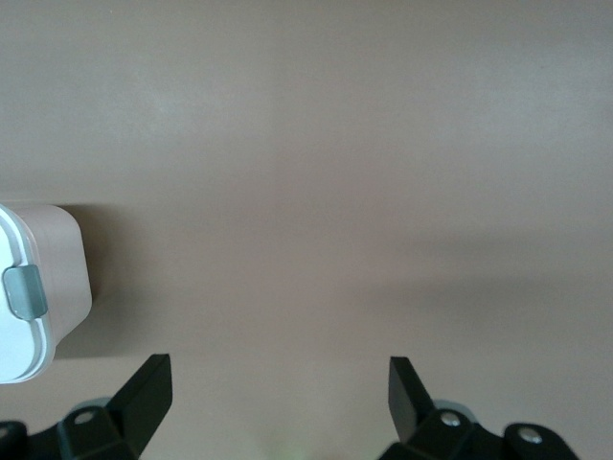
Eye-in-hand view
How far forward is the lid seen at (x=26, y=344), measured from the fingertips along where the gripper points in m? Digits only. 0.274
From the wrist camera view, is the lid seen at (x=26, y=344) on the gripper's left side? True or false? true
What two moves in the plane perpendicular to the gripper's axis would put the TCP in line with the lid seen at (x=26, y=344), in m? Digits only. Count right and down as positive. (-0.330, 0.110)
